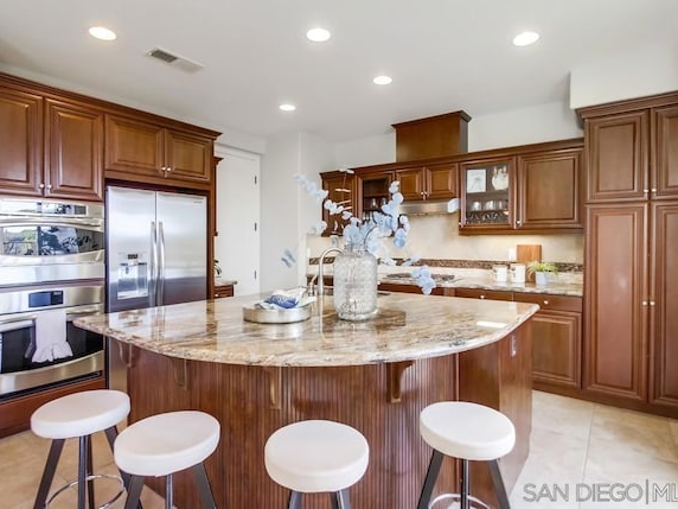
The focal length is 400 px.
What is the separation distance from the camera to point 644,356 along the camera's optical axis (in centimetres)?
309

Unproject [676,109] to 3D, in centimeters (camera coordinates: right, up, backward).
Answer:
(240, 103, -296)

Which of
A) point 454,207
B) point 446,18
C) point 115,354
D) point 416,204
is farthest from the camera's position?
point 416,204

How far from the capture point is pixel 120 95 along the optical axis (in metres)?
3.64

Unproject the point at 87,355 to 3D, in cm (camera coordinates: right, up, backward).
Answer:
(-193, -77, -303)

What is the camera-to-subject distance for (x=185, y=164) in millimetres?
3724

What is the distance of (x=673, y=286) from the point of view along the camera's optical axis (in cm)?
299

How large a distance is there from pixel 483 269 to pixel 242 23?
130 inches

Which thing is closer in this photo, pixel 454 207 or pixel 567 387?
pixel 454 207

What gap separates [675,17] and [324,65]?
2257 mm

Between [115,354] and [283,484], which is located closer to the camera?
[283,484]

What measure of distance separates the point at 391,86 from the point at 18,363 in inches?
139

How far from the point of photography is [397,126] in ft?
15.1

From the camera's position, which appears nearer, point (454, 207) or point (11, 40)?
point (454, 207)

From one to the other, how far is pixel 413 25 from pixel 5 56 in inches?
114

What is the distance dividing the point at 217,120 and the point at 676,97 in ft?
13.3

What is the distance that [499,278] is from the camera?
13.3ft

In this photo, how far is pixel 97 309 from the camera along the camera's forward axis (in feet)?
10.1

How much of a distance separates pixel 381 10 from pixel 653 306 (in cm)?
284

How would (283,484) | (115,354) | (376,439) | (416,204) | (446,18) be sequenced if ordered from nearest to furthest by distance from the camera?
(283,484)
(376,439)
(446,18)
(115,354)
(416,204)

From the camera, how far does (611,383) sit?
3.22 meters

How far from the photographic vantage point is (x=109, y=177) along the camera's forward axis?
3170 mm

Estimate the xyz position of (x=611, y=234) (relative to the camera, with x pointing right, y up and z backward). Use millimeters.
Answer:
(2104, 155, -3202)
